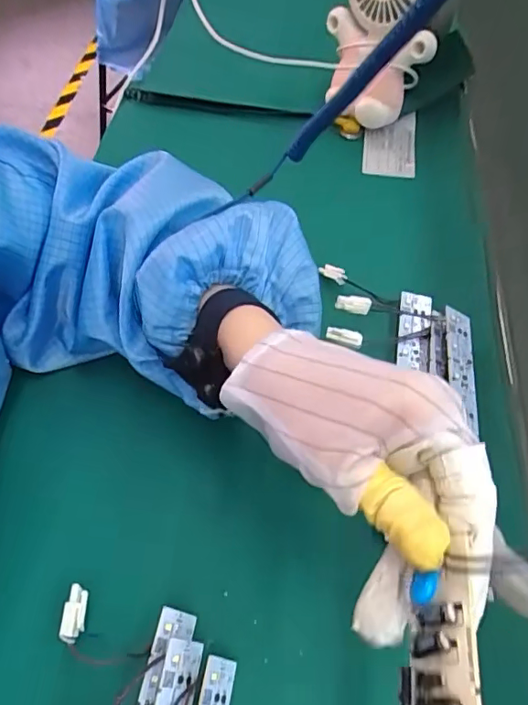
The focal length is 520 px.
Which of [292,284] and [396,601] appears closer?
[396,601]

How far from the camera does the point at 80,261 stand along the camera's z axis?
0.32 m

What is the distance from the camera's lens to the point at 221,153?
607 mm

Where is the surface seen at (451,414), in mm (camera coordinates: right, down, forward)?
(65, 21, 181)

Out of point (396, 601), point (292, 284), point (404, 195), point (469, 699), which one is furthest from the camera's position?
point (404, 195)

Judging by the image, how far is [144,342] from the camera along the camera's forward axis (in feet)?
1.01

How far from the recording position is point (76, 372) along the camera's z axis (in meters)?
0.38

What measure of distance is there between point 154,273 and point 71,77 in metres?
2.13

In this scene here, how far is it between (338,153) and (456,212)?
0.13m

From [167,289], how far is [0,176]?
0.12 meters

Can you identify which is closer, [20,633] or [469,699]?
[469,699]

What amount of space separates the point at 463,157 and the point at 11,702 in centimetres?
53.8

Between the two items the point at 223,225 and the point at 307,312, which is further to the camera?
the point at 307,312

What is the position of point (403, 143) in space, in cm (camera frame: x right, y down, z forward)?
(13.6, -20.5, 51.4)

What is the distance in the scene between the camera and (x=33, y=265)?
309 mm

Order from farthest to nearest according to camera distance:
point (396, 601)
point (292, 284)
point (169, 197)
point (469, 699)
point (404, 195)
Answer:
point (404, 195), point (169, 197), point (292, 284), point (396, 601), point (469, 699)

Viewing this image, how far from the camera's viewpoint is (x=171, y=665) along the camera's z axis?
0.834 feet

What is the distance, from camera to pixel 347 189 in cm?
51.1

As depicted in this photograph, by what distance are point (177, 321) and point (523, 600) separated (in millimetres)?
191

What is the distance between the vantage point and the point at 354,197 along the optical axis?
0.52 m

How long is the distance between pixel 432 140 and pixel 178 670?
0.48m

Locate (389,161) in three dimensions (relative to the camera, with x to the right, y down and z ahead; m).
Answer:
(0.123, -0.188, 0.517)

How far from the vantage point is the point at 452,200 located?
1.651ft
